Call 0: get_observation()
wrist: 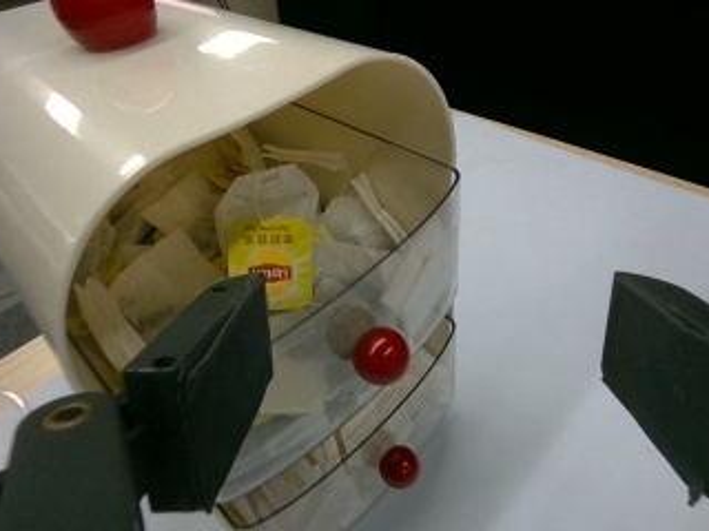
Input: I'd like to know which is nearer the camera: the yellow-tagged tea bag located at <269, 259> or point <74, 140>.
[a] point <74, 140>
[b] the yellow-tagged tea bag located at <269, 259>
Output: [a] point <74, 140>
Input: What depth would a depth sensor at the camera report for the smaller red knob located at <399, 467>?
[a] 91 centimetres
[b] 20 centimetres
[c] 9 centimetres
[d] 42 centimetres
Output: [b] 20 centimetres
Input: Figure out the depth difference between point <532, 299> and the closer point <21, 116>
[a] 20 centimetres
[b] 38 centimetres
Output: [a] 20 centimetres
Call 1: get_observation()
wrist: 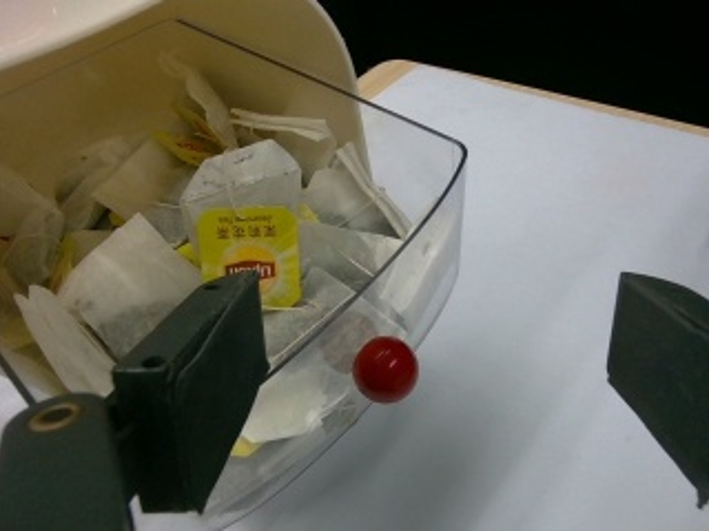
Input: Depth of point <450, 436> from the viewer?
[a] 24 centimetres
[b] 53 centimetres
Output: [a] 24 centimetres
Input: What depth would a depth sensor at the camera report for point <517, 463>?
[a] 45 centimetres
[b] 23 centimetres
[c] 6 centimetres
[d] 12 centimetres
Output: [b] 23 centimetres
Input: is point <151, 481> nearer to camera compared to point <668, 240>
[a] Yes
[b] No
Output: [a] Yes
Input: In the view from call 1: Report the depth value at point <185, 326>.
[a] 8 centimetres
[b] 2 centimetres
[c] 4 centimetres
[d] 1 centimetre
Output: [a] 8 centimetres
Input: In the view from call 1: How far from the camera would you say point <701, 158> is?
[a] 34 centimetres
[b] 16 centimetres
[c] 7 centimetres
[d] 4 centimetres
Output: [a] 34 centimetres
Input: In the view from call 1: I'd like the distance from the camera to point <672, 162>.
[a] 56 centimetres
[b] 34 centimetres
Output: [b] 34 centimetres
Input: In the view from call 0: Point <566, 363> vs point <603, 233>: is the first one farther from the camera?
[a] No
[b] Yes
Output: [a] No
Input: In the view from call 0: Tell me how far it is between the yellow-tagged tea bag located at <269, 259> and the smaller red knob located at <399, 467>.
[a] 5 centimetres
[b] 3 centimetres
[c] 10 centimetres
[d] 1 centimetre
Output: [c] 10 centimetres
